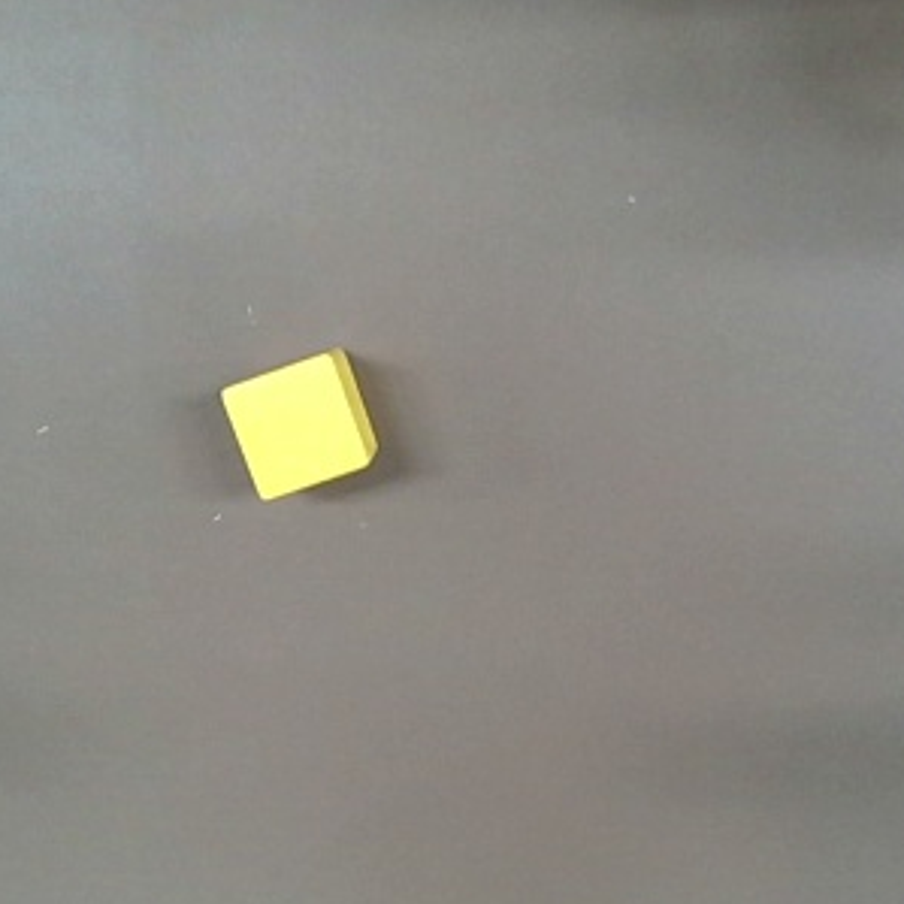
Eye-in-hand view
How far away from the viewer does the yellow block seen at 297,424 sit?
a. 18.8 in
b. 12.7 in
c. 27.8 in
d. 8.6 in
a.

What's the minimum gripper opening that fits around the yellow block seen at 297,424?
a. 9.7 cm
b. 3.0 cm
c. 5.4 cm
c.

